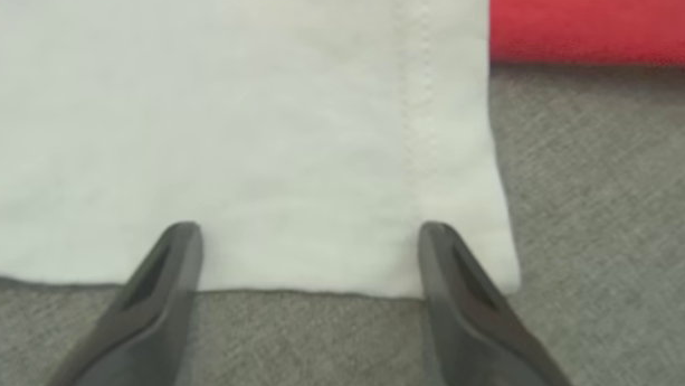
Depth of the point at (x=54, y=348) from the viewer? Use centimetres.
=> 9 cm
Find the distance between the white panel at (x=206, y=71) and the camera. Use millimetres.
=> 103 mm
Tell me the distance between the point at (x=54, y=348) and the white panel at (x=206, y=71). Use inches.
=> 2 in
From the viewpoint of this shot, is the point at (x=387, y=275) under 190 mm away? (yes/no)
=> yes
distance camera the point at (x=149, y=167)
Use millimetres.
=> 96 mm
